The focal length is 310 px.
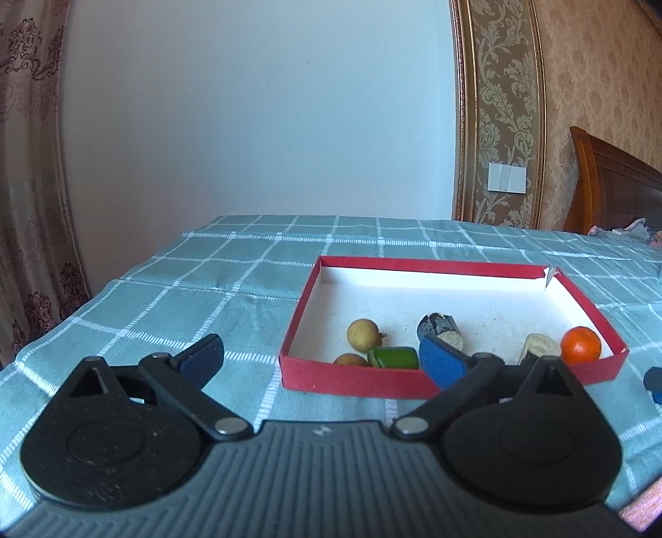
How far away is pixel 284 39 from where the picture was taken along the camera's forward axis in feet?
2.323

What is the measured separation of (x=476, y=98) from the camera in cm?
74.7

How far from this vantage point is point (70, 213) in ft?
2.480

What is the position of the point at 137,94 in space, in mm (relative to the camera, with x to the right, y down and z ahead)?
(-548, -502, 699)

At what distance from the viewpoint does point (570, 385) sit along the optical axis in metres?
0.064

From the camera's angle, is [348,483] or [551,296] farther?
[551,296]

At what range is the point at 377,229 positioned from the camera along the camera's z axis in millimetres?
610

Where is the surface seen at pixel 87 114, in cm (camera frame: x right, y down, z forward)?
(-73.3, -46.3, 67.5)

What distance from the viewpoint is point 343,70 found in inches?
29.70

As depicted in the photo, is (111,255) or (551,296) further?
(111,255)

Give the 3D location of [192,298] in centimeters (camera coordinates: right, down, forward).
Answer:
(-15.4, 4.3, 34.5)

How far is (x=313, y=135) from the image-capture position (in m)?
0.816

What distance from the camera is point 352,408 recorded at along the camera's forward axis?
0.203 m

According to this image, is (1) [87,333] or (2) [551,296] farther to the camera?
(2) [551,296]

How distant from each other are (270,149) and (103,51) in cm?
68.1

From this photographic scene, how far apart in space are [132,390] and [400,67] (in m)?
0.958

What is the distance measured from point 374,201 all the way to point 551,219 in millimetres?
790

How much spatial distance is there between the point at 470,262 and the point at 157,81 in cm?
92.0

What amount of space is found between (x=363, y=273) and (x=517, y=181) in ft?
2.713

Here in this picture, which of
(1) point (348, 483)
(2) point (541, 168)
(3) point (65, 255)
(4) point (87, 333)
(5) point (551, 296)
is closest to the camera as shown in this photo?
(1) point (348, 483)

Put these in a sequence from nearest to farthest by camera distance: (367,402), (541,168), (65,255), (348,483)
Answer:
(348,483), (367,402), (65,255), (541,168)

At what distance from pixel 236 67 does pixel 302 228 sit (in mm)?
532

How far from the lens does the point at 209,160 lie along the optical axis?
80.8 cm
